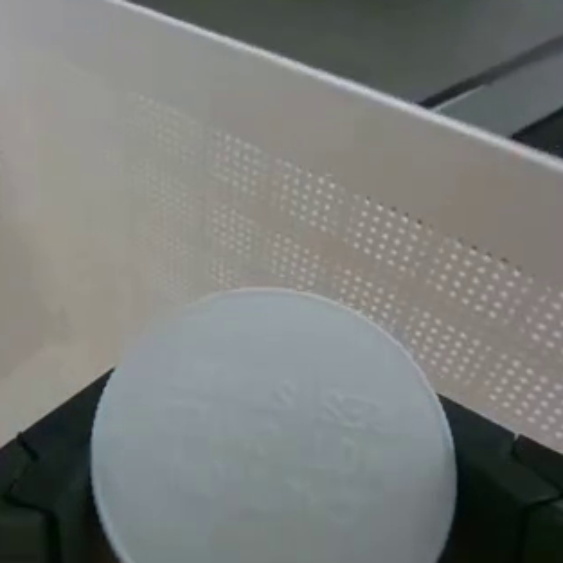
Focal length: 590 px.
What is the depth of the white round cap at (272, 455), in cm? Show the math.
Real size ≈ 4.6 cm
Endpoints: (90, 455), (454, 455)
Apparent size = 454 - 90 = 364 px
Depth = focal length × real size / apparent size = 590 × 4.6 / 364 = 7.5 cm
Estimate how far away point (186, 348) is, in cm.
7.6
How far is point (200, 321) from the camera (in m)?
0.08
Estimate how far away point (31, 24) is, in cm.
22.1
